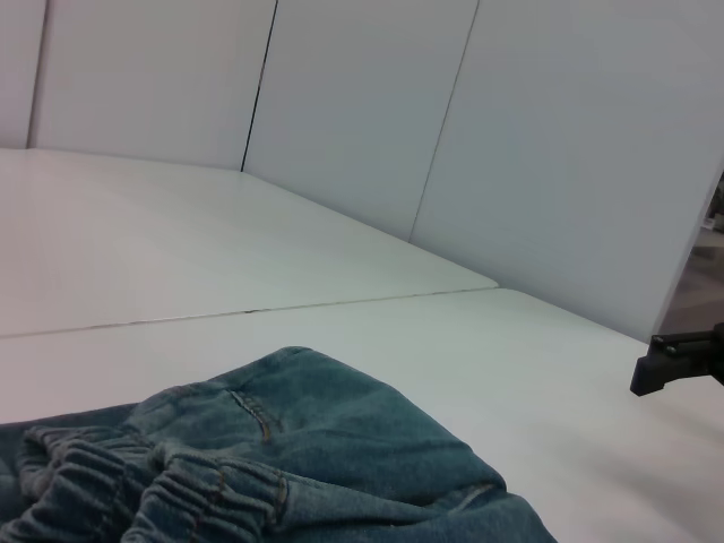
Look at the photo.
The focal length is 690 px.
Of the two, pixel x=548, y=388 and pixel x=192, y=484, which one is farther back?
pixel x=548, y=388
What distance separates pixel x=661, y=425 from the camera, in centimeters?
59.6
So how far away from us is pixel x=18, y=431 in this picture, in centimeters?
35.3
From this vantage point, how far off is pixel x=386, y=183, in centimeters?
109.7
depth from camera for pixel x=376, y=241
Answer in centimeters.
101.2
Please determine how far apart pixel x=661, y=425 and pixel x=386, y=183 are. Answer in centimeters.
61.0
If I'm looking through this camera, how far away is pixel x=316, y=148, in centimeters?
118.0
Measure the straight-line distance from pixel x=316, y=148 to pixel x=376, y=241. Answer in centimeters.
25.6
